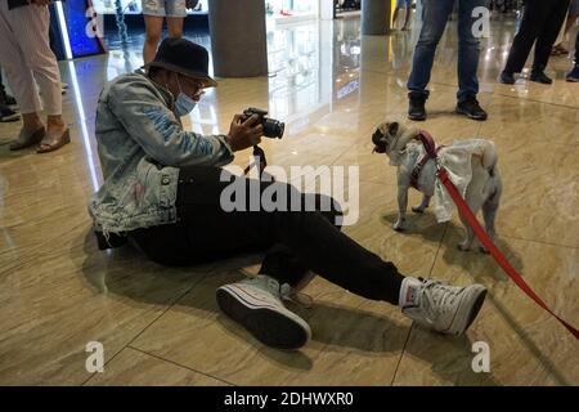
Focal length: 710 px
Tell me the distance from the camera to the white sneaker at [264, 312]. In meters, please. No need to be exact. Leave out the unit.
2.0
Give an estimate of the overall length of the white sneaker at [264, 312]. In meters, please. No need to be exact. Leave out the unit.
0.3
